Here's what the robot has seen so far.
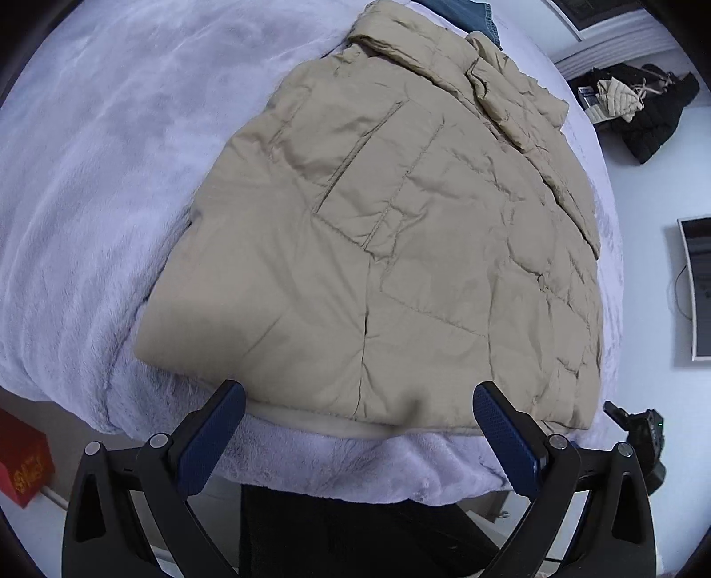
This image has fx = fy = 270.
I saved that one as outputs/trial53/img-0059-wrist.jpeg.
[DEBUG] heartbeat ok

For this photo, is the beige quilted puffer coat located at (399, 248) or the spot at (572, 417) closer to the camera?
The beige quilted puffer coat located at (399, 248).

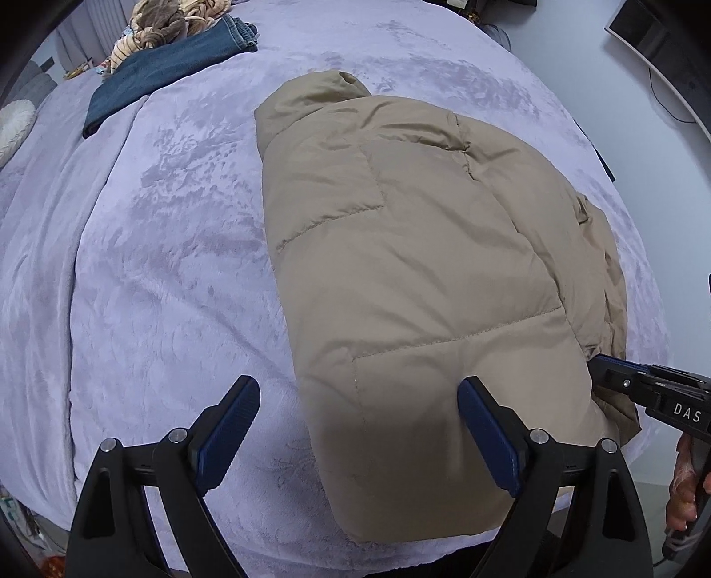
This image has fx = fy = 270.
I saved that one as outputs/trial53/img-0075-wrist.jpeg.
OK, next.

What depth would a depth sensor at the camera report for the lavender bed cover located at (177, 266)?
About 22.6 cm.

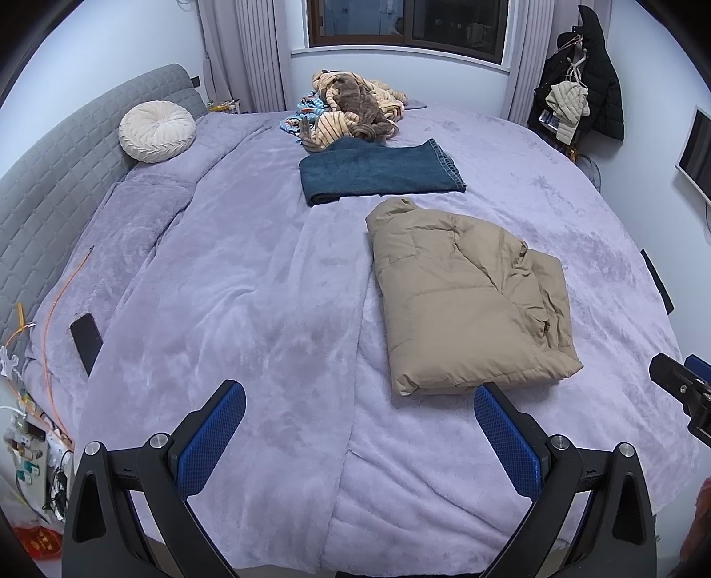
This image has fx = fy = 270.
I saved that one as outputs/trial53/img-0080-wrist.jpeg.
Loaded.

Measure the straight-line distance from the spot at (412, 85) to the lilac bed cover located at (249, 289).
About 180.4 cm.

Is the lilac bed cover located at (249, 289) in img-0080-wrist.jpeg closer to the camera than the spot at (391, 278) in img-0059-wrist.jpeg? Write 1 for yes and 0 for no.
0

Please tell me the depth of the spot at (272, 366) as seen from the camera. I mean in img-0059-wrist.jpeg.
About 13.1 cm.

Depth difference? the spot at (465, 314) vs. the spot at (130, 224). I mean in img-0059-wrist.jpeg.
About 9.9 cm.

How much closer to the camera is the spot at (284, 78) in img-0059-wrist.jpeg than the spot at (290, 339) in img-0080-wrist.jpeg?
25.5 cm.

